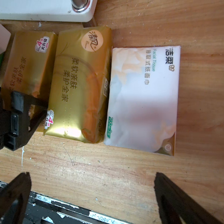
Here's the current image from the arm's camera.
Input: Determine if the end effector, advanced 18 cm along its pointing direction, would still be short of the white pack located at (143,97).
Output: No.
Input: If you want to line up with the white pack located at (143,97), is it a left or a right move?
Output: Right.
